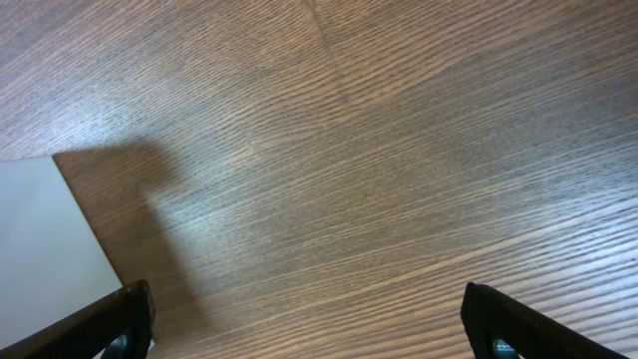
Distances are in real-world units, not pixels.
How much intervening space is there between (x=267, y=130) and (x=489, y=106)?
14.6cm

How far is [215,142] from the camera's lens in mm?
237

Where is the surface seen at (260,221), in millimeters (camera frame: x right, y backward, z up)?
(-42, -245, -33)

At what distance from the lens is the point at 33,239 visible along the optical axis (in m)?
0.225

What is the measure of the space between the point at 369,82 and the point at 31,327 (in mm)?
269

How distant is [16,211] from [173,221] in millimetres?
101

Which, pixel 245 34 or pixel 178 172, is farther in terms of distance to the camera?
pixel 178 172

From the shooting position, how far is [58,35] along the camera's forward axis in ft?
0.786

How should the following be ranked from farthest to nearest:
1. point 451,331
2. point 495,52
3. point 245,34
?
1. point 451,331
2. point 245,34
3. point 495,52

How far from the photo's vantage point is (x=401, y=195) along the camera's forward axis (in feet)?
0.730

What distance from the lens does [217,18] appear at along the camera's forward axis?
8.57 inches

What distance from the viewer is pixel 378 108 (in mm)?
213

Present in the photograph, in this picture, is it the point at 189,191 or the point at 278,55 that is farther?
the point at 189,191

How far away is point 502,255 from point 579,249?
4.7 centimetres

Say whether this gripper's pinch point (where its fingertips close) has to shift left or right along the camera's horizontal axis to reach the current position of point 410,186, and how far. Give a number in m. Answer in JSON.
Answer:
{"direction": "right", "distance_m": 0.064}

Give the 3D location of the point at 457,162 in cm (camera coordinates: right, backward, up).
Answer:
(9.3, -21.2, 1.1)

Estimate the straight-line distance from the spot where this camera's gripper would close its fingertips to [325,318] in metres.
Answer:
0.176

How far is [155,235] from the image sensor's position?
0.263 meters

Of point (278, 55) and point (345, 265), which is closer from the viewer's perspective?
point (278, 55)

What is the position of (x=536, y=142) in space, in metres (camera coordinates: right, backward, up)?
(0.139, -0.201, 0.023)

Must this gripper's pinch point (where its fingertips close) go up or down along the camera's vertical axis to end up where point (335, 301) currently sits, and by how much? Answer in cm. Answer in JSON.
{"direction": "down", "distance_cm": 6.0}

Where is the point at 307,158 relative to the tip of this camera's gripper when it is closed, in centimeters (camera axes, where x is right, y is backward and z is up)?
(-0.6, -13.3, 4.9)

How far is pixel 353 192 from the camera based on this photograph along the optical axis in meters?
0.228

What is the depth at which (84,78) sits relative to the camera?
0.800 ft

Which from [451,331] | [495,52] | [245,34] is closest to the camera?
[495,52]

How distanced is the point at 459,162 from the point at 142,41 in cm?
23.6

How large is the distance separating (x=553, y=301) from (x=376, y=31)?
0.717 feet
